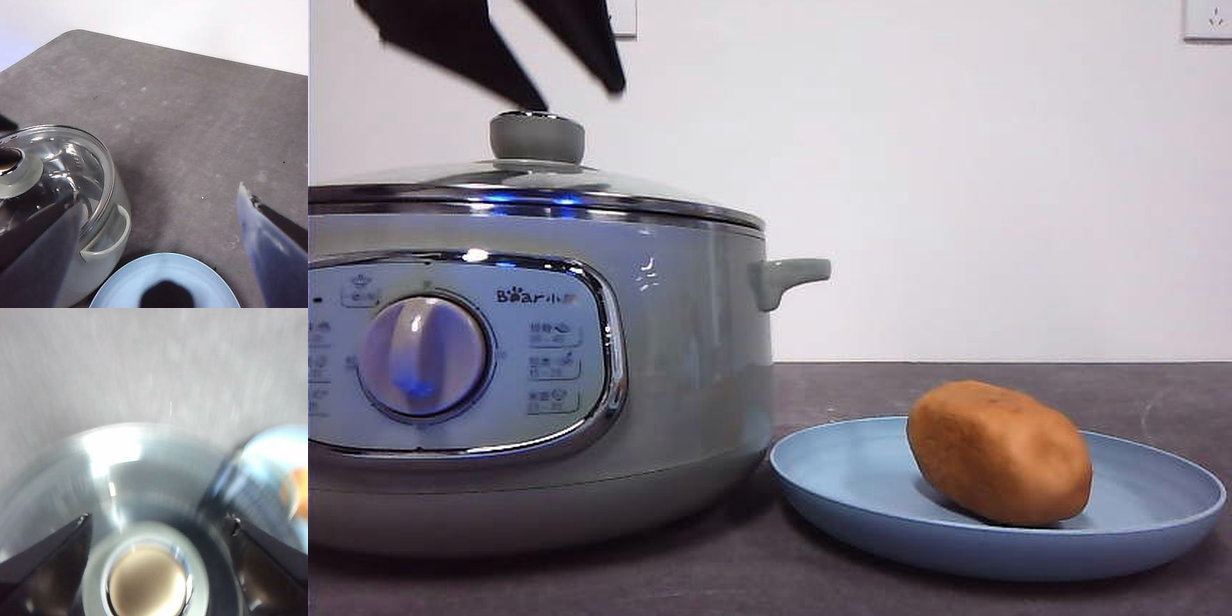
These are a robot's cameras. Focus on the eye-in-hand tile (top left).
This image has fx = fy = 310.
Question: In the wrist camera image, what side-to-side and up-down translation aligns the tool tip with the plate at pixel (212, 280)?
Answer: 68 mm right; 255 mm down

Question: Does the TCP fall short of the plate at pixel (212, 280) after 300 mm along its heading? Write 1 for yes and 0 for no.
Answer: 0

Question: How far is the lid at pixel (66, 162) beyond where the jaws currently end, along the gripper axis?
Answer: 340 mm

